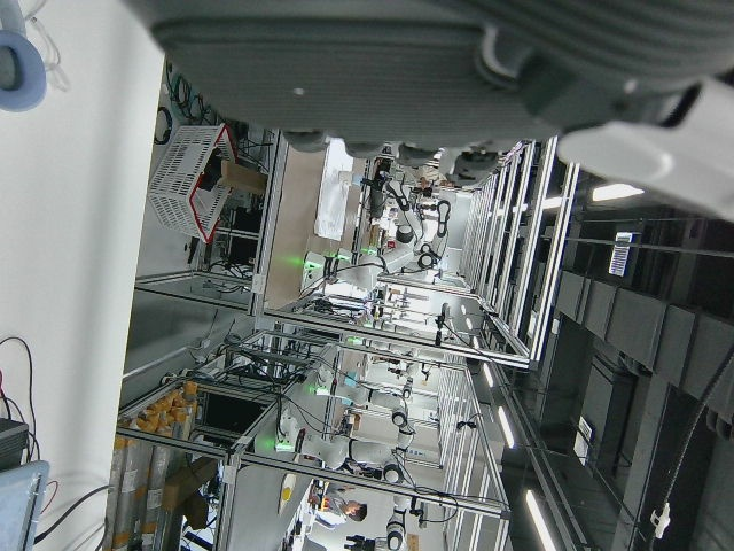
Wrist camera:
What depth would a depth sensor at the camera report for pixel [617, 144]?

9.6cm

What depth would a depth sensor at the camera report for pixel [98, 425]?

104.1cm

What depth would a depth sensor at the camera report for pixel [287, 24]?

8.6cm

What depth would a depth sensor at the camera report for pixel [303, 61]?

9.2cm

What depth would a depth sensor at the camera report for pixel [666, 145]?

9.4cm

